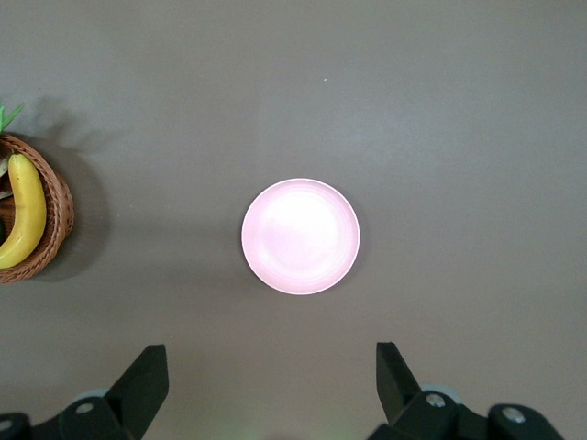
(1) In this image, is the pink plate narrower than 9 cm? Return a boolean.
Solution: False
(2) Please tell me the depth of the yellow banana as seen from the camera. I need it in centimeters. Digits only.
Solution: 56.5
